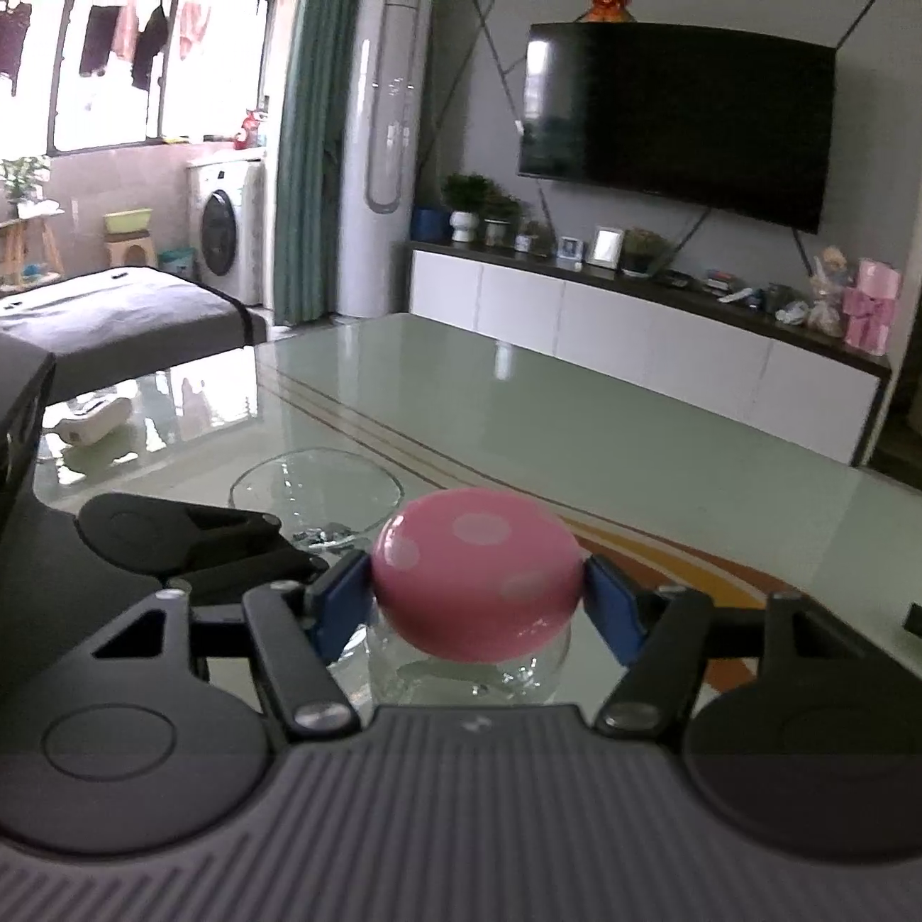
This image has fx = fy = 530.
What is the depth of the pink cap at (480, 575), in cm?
13.1
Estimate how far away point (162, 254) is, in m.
2.711
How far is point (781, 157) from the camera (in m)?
1.380
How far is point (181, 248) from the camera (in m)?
2.811
